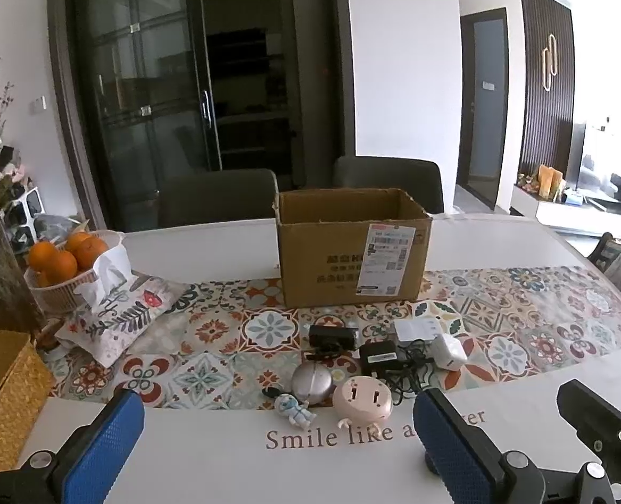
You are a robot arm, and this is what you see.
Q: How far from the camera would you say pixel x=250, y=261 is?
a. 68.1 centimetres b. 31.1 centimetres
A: a.
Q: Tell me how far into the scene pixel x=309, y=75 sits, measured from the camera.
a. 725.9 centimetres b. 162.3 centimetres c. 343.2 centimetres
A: b.
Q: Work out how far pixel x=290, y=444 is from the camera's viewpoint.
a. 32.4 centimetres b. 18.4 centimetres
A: a.
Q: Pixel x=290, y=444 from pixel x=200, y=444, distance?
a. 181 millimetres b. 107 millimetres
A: b.
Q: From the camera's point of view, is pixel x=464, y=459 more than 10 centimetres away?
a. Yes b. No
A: b.
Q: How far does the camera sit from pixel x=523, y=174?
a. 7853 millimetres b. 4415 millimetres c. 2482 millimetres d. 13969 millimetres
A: c.
